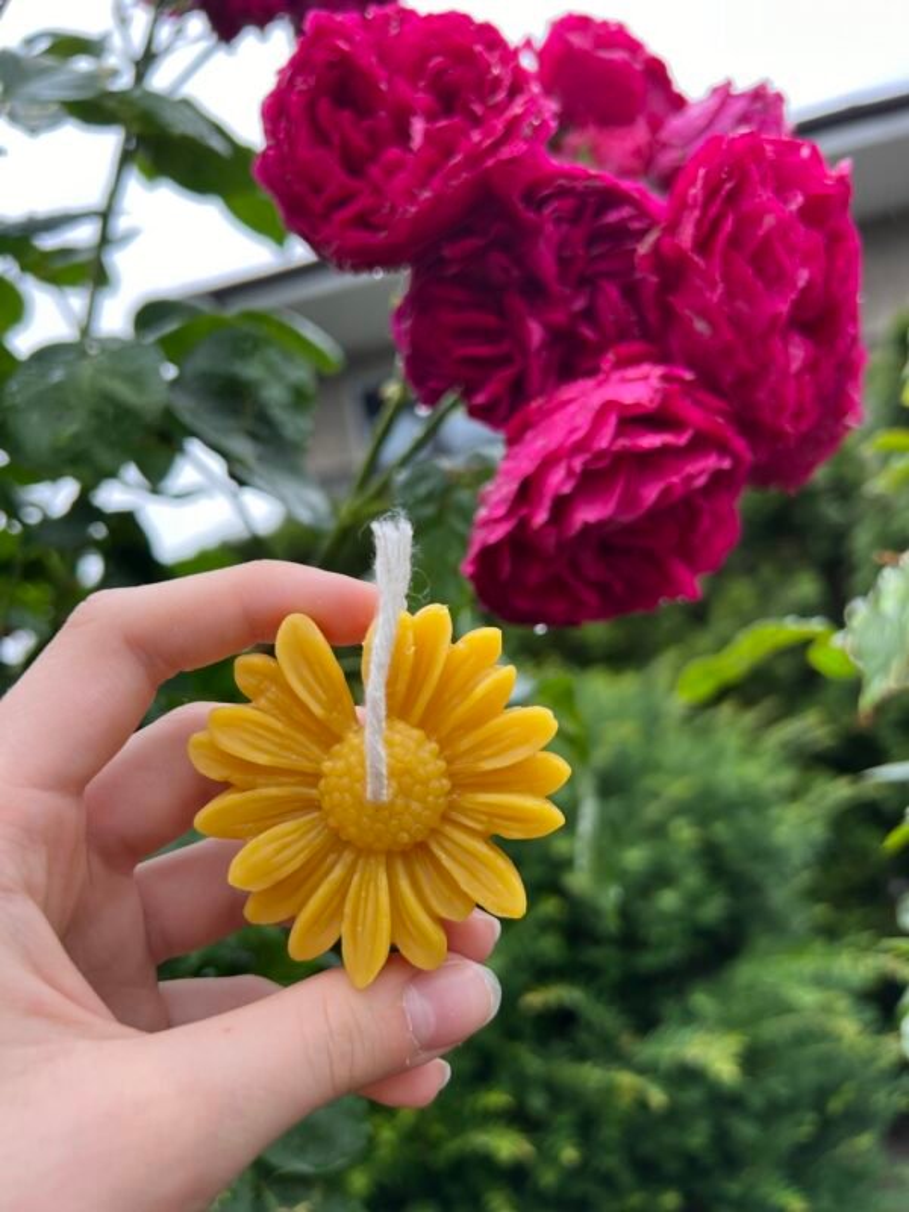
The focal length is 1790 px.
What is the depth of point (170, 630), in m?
0.314
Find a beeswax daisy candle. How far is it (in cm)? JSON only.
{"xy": [420, 811], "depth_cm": 29.0}
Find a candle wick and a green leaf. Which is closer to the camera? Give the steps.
Candle wick: pixel (384, 641), depth ≈ 27.7 cm
Green leaf: pixel (187, 152), depth ≈ 41.7 cm
Comparison: 27.7 < 41.7
Closer to the camera: candle wick
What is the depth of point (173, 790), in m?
0.334
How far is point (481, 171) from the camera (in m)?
0.320
